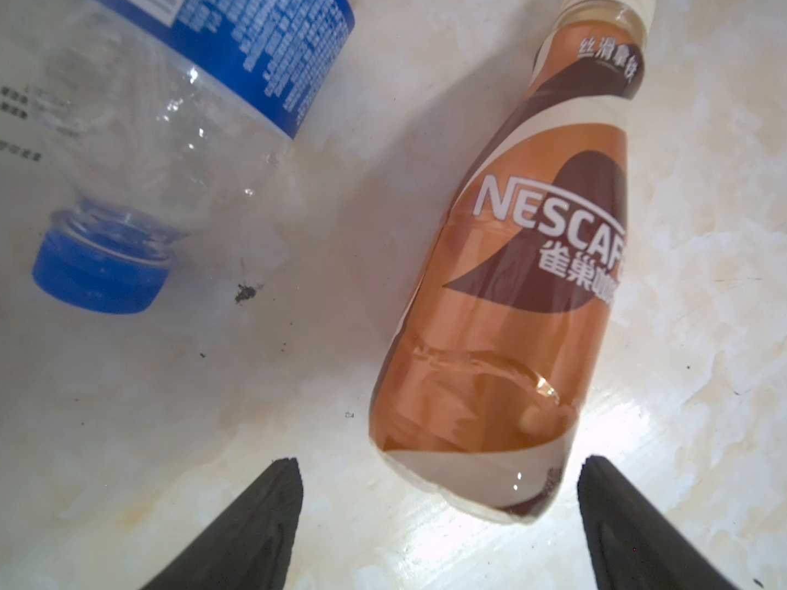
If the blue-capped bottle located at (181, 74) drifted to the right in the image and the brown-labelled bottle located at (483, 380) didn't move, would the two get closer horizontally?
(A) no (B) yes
(B) yes
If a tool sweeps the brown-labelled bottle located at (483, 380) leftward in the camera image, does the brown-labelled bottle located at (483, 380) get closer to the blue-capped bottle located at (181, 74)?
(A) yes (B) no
(A) yes
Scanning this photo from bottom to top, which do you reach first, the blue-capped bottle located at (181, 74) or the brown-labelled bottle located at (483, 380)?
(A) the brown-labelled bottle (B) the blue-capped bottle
(A) the brown-labelled bottle
